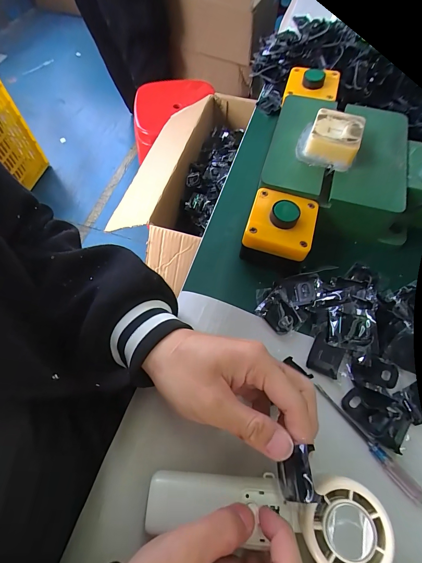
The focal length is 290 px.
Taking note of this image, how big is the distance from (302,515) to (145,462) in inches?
5.22

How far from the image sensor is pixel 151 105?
39.36 inches

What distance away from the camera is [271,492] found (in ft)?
0.708

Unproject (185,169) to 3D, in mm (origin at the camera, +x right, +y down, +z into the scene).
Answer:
(-61, -269, 706)

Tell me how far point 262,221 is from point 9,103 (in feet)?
4.346

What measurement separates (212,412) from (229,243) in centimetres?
20.3

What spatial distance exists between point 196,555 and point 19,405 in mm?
136

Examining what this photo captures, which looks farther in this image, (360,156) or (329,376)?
(360,156)

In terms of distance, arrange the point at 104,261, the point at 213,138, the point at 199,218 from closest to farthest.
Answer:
the point at 104,261 < the point at 199,218 < the point at 213,138

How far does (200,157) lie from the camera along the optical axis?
0.767 metres

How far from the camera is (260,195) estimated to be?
317 mm

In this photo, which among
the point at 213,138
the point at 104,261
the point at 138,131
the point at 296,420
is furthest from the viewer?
the point at 138,131

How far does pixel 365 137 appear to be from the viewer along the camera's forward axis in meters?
0.333

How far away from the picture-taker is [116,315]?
237 millimetres

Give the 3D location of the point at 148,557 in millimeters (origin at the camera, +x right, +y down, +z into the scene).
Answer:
(-36, 160, 170)

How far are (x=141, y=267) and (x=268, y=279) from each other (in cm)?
13.9

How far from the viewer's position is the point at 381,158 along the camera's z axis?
333 millimetres

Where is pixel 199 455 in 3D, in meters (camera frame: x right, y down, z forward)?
(-0.010, 0.152, 0.257)

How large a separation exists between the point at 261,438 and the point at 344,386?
12.7 centimetres

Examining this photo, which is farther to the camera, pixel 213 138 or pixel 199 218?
pixel 213 138

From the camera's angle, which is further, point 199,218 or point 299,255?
point 199,218

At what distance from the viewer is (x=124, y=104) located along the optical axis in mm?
1410

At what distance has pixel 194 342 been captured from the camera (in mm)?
213
